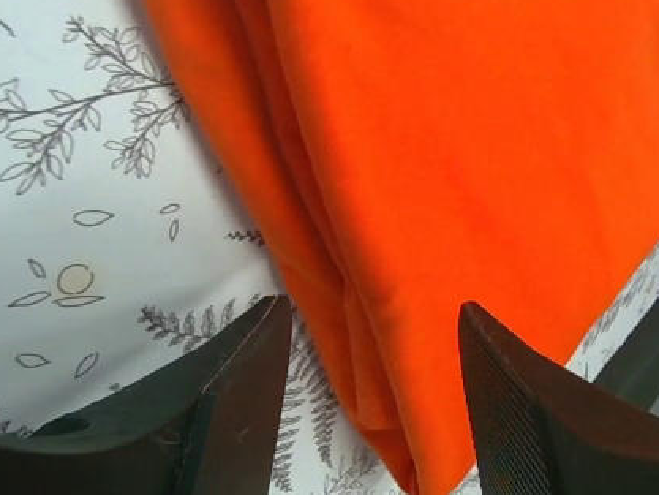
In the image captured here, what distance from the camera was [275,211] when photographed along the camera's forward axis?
156mm

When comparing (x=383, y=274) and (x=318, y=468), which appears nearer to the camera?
(x=383, y=274)

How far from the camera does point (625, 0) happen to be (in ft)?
0.720

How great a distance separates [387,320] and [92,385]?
74 mm

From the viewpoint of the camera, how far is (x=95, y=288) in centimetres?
14.3

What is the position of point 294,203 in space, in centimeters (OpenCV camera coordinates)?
(-0.8, -1.1, 15.7)

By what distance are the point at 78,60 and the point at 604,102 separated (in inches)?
7.21

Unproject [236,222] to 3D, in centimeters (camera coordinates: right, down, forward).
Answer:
(-2.4, -0.7, 16.3)

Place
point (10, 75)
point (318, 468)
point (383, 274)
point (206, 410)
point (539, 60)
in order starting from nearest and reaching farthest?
point (206, 410) < point (10, 75) < point (383, 274) < point (539, 60) < point (318, 468)

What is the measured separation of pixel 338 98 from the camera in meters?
0.140

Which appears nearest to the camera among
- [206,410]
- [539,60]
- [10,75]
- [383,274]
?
[206,410]

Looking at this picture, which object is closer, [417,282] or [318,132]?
[318,132]

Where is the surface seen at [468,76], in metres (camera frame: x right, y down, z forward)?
(0.040, -0.049, 0.174)

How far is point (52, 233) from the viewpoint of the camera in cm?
13.3

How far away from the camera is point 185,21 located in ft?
0.419

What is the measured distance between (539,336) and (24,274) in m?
0.166

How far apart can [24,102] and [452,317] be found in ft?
0.408

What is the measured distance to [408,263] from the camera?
167 millimetres

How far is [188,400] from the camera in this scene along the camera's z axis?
8.7 centimetres

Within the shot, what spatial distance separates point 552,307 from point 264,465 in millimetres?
137

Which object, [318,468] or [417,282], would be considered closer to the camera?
[417,282]

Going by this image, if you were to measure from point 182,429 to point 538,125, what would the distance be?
0.536ft

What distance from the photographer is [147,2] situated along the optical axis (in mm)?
126
